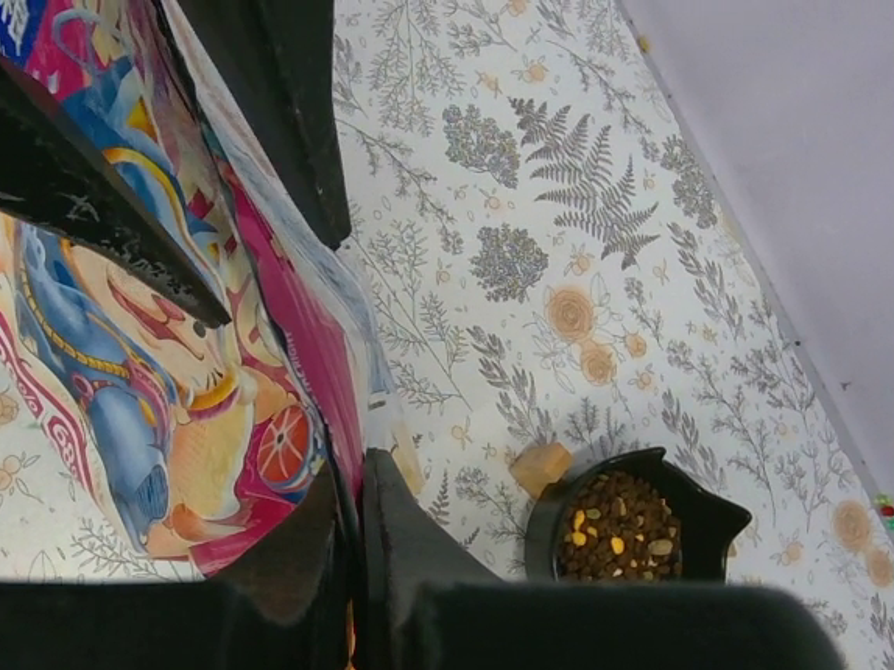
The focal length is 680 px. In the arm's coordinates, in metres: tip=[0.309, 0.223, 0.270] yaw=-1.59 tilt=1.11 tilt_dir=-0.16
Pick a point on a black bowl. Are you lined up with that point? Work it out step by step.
Black bowl: pixel (712, 518)
Spot straight below the gripper: (239, 504)
Offset right in the image ≈ 0.291 m
Offset up in the image ≈ -0.008 m
Image right, in the arm's axes = (cos(yaw), sin(yaw)) = (cos(-1.59), sin(-1.59)) = (-0.019, -1.000)
Image up, in the arm's axes = (-sin(yaw), cos(yaw)) = (1.000, -0.019)
Move = offset right × image right + offset up × image up = 0.291 × (-0.019, -1.000) + (-0.008) × (1.000, -0.019) = (-0.014, -0.291) m
Target = tip + move = (0.309, 0.223) + (-0.014, -0.291) = (0.295, -0.068) m
Length of the move = √((-0.014)² + (-0.291)²) = 0.291 m
Lined up (within 0.02 m)? 0.291 ≥ 0.02, so no
